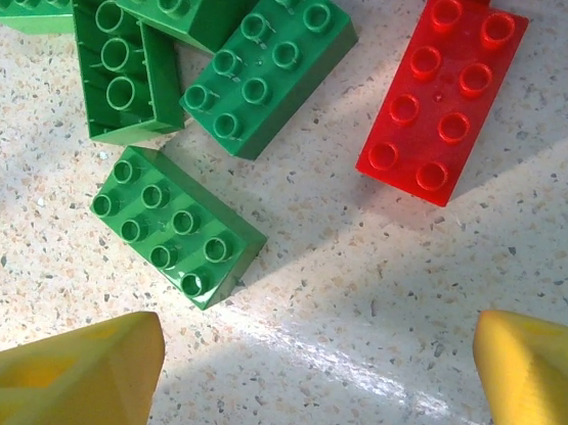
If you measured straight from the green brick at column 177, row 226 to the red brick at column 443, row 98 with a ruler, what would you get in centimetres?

10.1 centimeters.

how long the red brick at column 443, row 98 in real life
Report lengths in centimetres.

6.2 centimeters.

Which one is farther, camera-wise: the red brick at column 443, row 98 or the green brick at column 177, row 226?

The green brick.

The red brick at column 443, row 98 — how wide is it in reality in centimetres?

3.1 centimeters.

